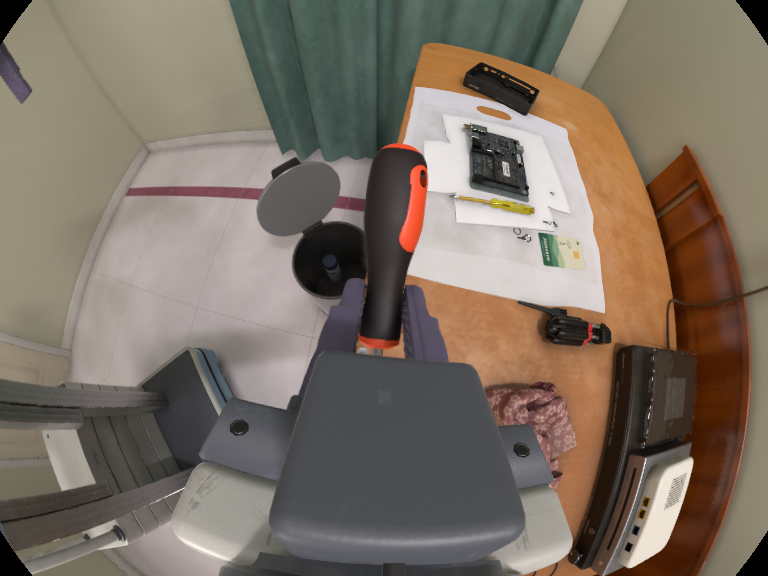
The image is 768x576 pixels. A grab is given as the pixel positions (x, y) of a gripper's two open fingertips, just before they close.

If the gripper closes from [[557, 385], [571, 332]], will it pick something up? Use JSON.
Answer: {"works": false, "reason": "finger_hits_object"}

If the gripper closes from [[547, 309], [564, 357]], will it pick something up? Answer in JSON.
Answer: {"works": true}

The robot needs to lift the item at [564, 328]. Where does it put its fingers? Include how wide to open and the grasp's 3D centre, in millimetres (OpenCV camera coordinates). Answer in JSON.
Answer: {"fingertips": [[571, 355], [573, 317]], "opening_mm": 52, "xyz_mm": [255, 65, 305]}

